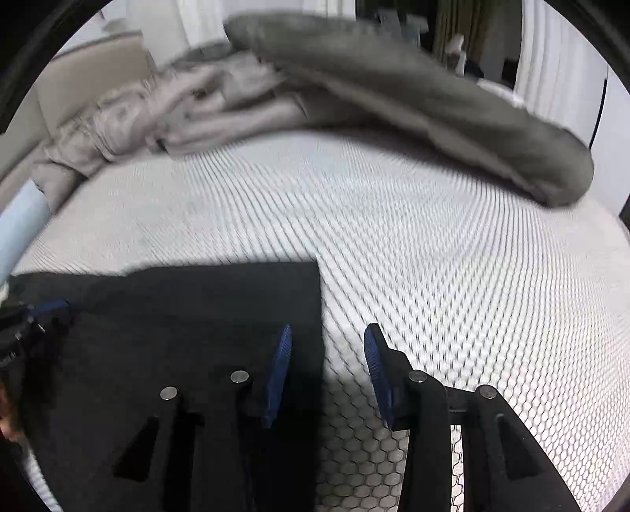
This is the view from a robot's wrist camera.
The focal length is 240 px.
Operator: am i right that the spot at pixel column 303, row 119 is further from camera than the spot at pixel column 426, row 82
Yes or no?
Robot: Yes
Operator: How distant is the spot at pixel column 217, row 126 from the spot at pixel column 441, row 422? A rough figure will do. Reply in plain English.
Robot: From the spot at pixel column 441, row 422 to the spot at pixel column 217, row 126 it is 506 mm.
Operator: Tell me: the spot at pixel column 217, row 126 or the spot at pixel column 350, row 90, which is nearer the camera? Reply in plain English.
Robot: Between the spot at pixel column 217, row 126 and the spot at pixel column 350, row 90, the one closer to the camera is the spot at pixel column 350, row 90.
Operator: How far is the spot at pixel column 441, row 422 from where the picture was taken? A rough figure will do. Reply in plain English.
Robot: The spot at pixel column 441, row 422 is at a depth of 50 mm.
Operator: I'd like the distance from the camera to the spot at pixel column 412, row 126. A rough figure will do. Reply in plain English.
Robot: The distance between the lens and the spot at pixel column 412, row 126 is 307 mm.
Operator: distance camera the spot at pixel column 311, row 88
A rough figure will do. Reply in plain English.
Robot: Looking through the camera, the spot at pixel column 311, row 88 is about 361 mm away.
